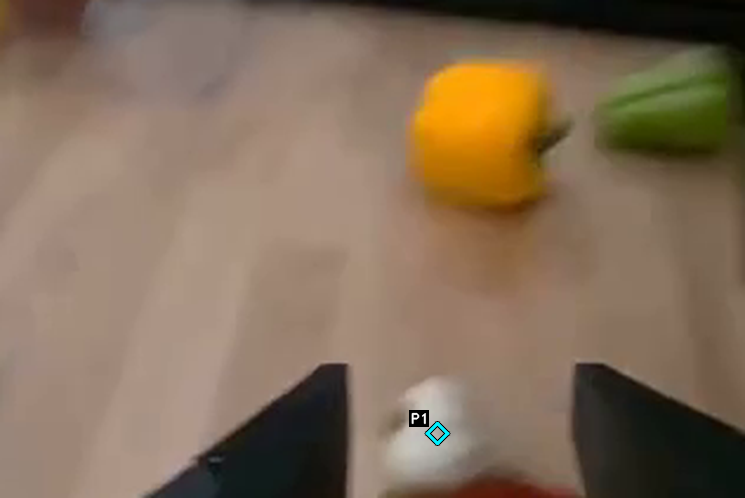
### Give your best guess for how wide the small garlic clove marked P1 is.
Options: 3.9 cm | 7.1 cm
3.9 cm

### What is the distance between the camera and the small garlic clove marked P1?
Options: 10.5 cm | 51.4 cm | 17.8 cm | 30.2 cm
30.2 cm

